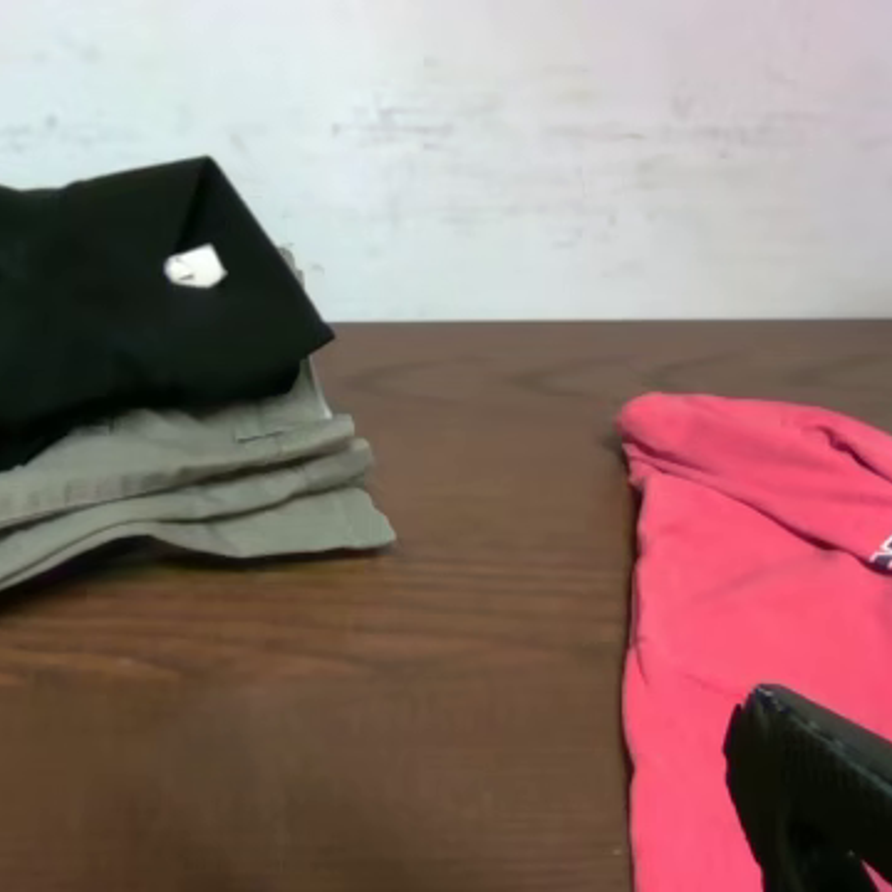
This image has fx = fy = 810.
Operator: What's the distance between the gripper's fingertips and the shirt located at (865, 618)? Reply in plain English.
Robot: The gap is 34.2 cm.
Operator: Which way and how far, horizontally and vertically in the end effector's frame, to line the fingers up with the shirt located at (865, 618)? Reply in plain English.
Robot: You'd move 22.5 cm right and 14.8 cm down.
